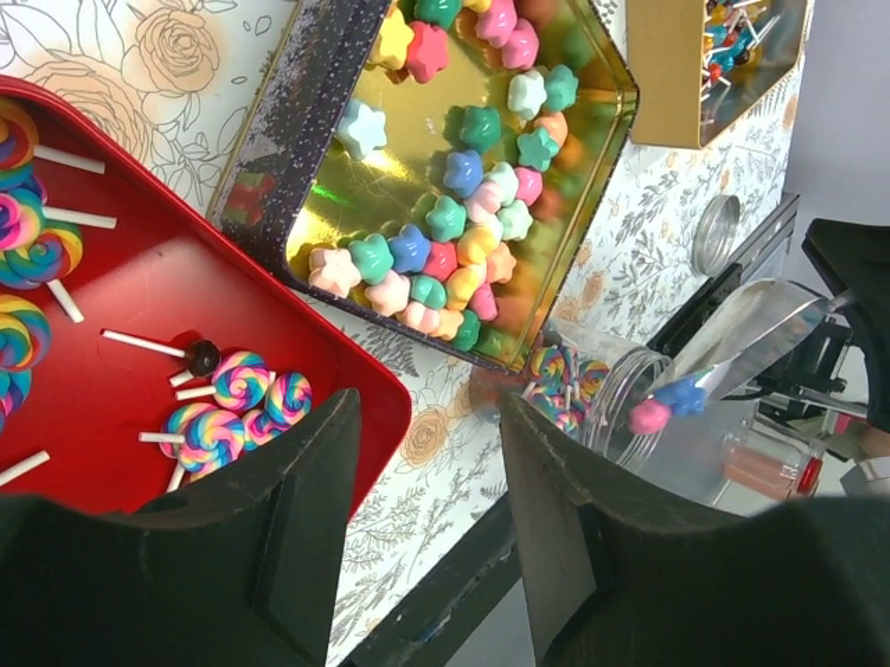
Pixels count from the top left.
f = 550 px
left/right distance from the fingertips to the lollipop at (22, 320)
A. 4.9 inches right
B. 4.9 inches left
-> B
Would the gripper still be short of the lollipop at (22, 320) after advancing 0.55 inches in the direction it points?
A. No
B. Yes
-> B
